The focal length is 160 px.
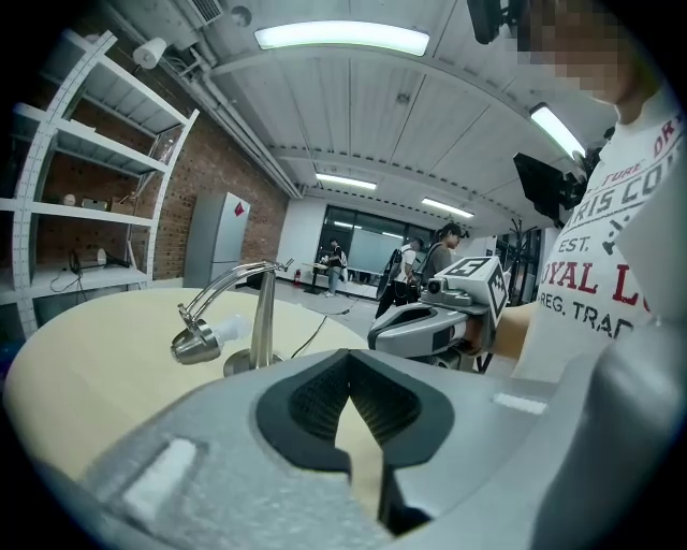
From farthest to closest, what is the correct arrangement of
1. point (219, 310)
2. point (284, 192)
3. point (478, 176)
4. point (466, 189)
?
1. point (284, 192)
2. point (466, 189)
3. point (478, 176)
4. point (219, 310)

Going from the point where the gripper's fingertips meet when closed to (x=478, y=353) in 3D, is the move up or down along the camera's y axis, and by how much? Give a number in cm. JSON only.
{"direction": "down", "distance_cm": 3.8}

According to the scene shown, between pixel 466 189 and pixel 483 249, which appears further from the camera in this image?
pixel 483 249

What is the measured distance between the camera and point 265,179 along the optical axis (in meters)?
2.730

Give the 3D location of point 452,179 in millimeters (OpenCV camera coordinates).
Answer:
(1807, -1548, 2130)

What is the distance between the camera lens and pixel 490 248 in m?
3.939

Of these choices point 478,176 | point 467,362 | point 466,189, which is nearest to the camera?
point 467,362

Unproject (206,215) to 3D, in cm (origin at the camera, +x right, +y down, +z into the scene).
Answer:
(-150.4, -64.8, 141.3)

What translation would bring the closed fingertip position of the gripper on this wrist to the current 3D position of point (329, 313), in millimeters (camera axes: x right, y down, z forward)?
(-242, 621, 2594)

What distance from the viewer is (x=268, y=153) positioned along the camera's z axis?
6.512 ft

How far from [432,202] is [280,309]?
3074 mm

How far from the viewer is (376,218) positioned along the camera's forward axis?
13.445 feet

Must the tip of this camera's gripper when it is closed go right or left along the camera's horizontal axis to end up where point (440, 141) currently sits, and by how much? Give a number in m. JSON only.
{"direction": "right", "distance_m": 1.187}

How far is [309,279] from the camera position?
411.1cm

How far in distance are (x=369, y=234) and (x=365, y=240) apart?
18.4cm

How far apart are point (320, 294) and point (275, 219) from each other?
2.092 metres

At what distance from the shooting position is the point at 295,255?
4.064 metres

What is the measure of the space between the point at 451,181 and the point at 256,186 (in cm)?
340.6

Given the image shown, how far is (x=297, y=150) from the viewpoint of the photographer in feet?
7.572

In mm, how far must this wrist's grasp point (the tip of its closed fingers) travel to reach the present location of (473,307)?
136

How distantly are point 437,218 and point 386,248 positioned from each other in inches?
65.17

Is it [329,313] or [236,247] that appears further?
[329,313]

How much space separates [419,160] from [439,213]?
2.107 m

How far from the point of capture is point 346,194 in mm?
3918

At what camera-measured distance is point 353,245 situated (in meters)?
4.198

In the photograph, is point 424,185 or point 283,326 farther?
point 424,185

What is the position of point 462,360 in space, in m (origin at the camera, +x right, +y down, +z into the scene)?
(0.141, 0.102, 0.151)
